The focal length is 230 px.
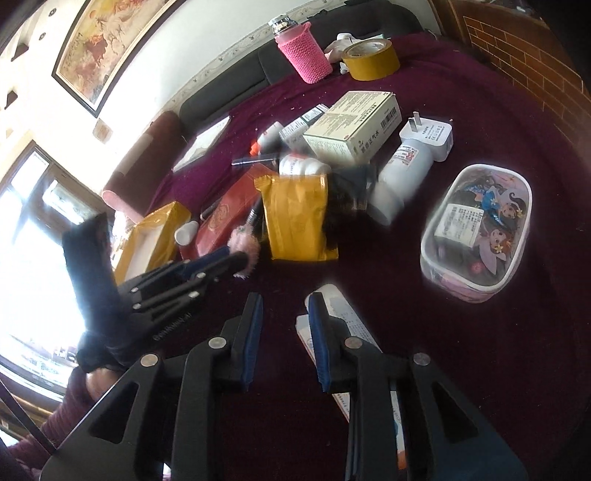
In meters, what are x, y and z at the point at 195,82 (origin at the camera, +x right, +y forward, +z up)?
(-0.711, 1.370, 1.269)

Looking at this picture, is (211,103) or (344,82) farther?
(211,103)

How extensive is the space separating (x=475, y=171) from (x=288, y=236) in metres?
0.16

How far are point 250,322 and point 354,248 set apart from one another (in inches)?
4.67

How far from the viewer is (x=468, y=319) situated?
0.333ft

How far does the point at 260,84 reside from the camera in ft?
3.90

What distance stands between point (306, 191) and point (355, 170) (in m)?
0.05

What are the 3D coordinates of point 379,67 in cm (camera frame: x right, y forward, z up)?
(15.9, 27.3, 29.4)

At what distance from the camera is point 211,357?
0.06 meters

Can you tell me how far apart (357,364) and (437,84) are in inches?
14.00

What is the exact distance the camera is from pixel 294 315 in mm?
176

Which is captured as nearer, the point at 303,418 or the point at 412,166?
the point at 303,418

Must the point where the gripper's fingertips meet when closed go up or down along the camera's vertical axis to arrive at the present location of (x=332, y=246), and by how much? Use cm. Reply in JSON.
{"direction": "up", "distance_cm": 3.3}

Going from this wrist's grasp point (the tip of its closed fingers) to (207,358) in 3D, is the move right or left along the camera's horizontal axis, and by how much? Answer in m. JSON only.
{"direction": "left", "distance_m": 0.026}

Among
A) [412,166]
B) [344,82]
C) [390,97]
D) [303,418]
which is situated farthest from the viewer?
[344,82]

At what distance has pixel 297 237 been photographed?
0.17 m

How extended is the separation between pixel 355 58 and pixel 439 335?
410 millimetres

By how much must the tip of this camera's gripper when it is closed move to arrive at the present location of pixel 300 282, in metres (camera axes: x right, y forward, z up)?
(0.012, 0.060, 0.003)

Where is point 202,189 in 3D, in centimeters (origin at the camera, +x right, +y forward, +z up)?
(-15.9, 41.2, 10.3)

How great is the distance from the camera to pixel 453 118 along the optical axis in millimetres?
172

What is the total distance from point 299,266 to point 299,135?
0.561 ft

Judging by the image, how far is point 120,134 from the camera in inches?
67.47

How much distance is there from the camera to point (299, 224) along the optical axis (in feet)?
0.55

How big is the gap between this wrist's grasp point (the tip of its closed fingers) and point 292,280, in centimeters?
6.6

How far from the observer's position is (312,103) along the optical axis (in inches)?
14.03

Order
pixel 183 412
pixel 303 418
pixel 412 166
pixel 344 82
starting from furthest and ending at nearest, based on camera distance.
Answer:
pixel 344 82 > pixel 412 166 > pixel 303 418 > pixel 183 412

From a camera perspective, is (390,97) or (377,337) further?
(390,97)
